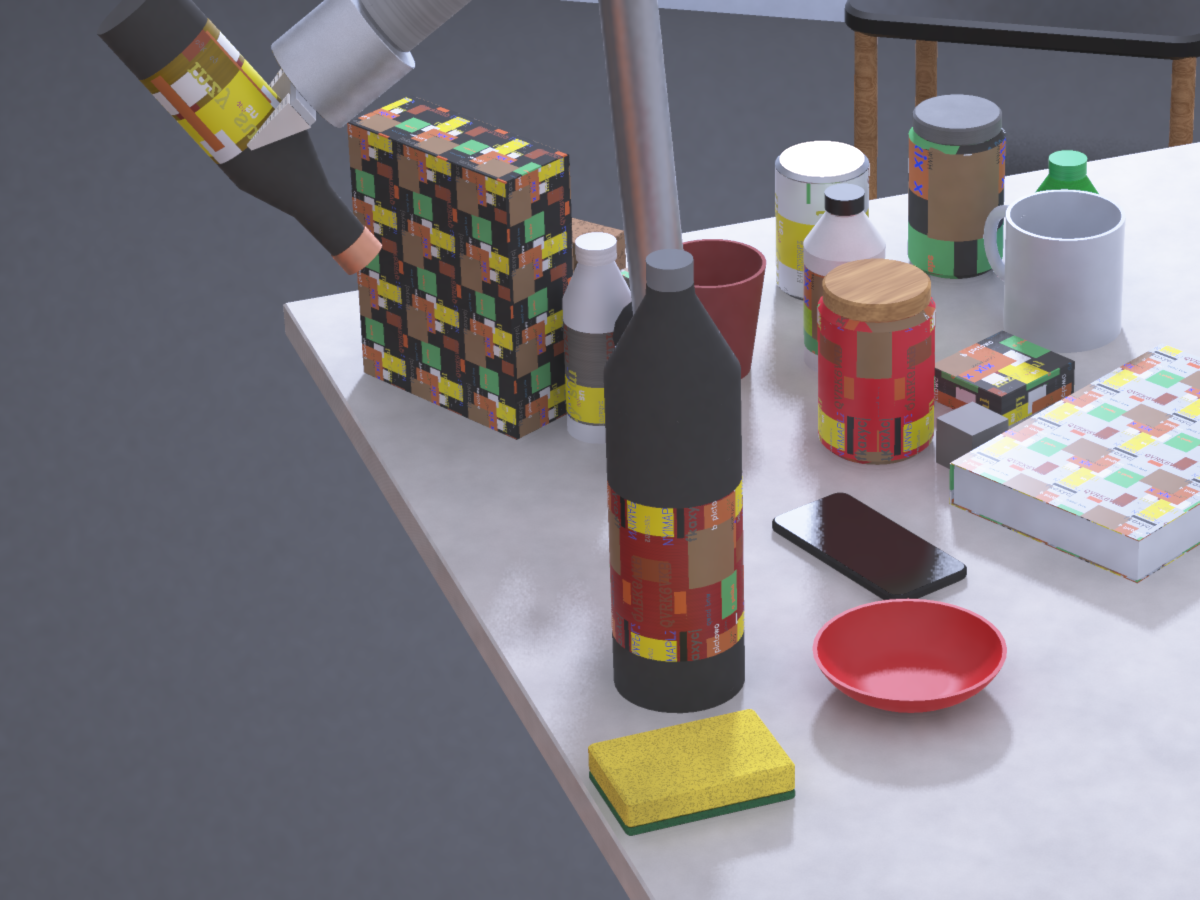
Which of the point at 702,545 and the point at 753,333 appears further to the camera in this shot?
the point at 753,333

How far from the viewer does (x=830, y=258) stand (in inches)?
115.93

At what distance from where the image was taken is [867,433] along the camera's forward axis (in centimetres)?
284.9

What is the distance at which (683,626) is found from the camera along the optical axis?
2547mm

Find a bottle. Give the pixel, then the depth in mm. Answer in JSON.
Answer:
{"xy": [591, 332], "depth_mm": 2864}

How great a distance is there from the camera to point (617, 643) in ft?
8.481

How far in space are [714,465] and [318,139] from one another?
3.068 meters

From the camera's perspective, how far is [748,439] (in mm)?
2907

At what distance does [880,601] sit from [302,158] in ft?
1.606

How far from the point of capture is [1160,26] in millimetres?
4584

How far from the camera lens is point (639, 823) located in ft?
8.046

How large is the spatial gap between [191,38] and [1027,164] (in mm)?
2963

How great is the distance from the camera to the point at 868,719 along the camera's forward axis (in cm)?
256.6

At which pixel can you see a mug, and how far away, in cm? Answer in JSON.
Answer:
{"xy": [1060, 268], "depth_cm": 298.0}

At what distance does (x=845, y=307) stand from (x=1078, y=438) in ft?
0.634

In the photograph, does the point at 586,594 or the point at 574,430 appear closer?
the point at 586,594

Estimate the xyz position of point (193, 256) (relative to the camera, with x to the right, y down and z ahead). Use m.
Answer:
(-0.538, -0.256, 5.178)

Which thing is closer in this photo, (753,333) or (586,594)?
(586,594)

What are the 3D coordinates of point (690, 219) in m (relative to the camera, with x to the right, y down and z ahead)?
(0.121, -0.308, 5.232)
